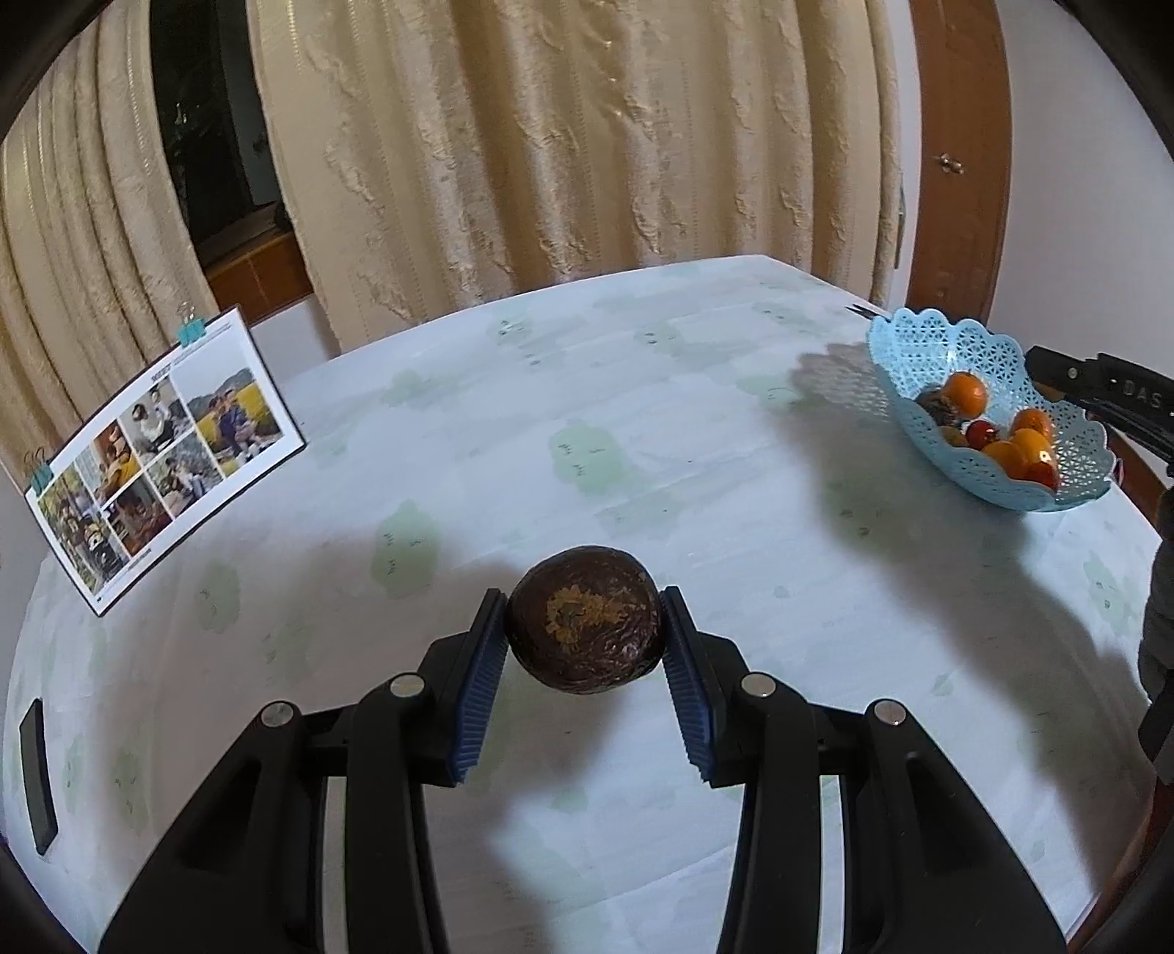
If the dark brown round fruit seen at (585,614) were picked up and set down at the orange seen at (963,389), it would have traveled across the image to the right.
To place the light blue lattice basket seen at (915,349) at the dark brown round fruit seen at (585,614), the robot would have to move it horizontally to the left in the image.
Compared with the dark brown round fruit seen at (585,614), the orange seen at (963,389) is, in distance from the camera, farther.
